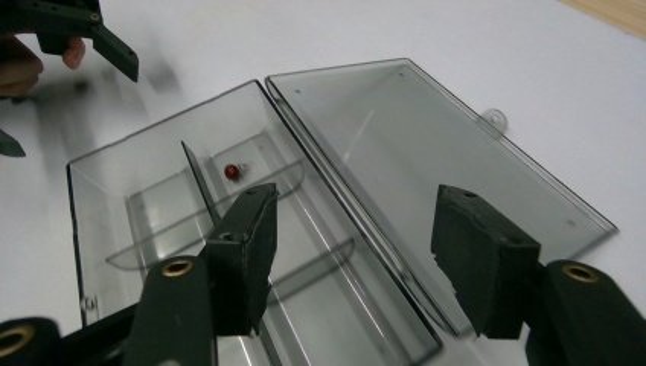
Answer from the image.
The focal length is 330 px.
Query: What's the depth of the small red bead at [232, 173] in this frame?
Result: From where the picture was taken, the small red bead at [232, 173] is about 0.218 metres away.
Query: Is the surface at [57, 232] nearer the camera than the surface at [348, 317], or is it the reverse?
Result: Of the two, the surface at [57, 232] and the surface at [348, 317], the one nearest the camera is the surface at [348, 317].
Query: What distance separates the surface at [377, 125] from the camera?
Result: The distance from the camera to the surface at [377, 125] is 0.239 metres.
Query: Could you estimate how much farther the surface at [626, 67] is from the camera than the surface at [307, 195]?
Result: Compared with the surface at [307, 195], the surface at [626, 67] is farther from the lens by 0.037 metres.
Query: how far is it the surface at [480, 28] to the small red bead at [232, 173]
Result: From the surface at [480, 28] to the small red bead at [232, 173] it is 0.247 metres.
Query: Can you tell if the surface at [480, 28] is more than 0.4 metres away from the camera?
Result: Nope
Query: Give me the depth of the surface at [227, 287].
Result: The distance from the camera to the surface at [227, 287] is 0.069 metres.
